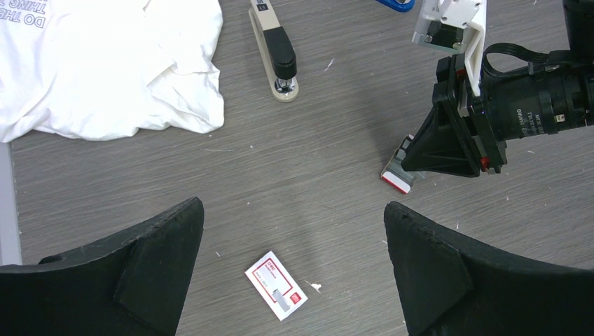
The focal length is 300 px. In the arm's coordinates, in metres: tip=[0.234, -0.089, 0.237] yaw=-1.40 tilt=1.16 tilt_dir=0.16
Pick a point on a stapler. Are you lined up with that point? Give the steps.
Stapler: pixel (277, 52)
Going straight down, the gripper lands at: (288, 238)
Gap right in the picture: about -0.015 m
Gap up in the picture: about 0.202 m
Picture right, in the arm's axes = (cos(yaw), sin(yaw)) = (cos(-1.40), sin(-1.40)) = (0.170, -0.985)
Picture up, in the arm's axes = (-sin(yaw), cos(yaw)) = (0.985, 0.170)
Move = gap right * picture right + gap up * picture up = -0.015 * (0.170, -0.985) + 0.202 * (0.985, 0.170) = (0.196, 0.049) m
Goal = tip + move = (0.234, -0.089) + (0.196, 0.049) = (0.430, -0.040) m
Length of the move = sqrt(0.196^2 + 0.049^2) = 0.202 m
Lined up (within 0.02 m)? 0.202 >= 0.02, so no
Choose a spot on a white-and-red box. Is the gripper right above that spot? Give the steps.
White-and-red box: pixel (283, 295)
Going straight down, the gripper lands at: (288, 238)
Gap right in the picture: about -0.005 m
Gap up in the picture: about -0.064 m
Picture right, in the arm's axes = (cos(yaw), sin(yaw)) = (cos(-1.40), sin(-1.40)) = (0.170, -0.985)
Picture up, in the arm's axes = (-sin(yaw), cos(yaw)) = (0.985, 0.170)
Move = gap right * picture right + gap up * picture up = -0.005 * (0.170, -0.985) + (-0.064) * (0.985, 0.170) = (-0.064, -0.006) m
Goal = tip + move = (0.234, -0.089) + (-0.064, -0.006) = (0.170, -0.095) m
Length of the move = sqrt((-0.064)^2 + (-0.006)^2) = 0.064 m
Lined up (within 0.02 m)? 0.064 >= 0.02, so no
